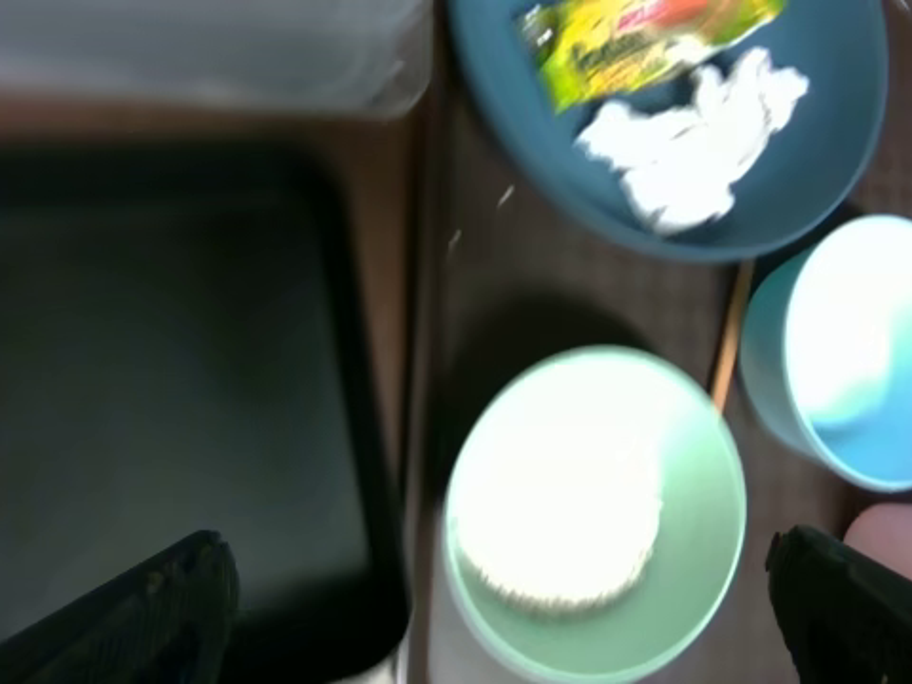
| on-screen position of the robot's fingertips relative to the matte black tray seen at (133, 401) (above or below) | Below. |
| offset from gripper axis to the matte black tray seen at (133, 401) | 13.1 cm left, then 4.4 cm down. |
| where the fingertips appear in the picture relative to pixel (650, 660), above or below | Above. |
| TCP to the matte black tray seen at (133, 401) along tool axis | 11.8 cm. |
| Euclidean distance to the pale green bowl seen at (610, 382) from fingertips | 16.4 cm. |
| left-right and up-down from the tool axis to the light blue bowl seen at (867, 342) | 19.1 cm right, then 6.7 cm down. |
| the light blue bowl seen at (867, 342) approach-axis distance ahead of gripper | 21.5 cm. |
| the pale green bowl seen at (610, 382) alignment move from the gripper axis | 4.6 cm right, then 5.3 cm down. |
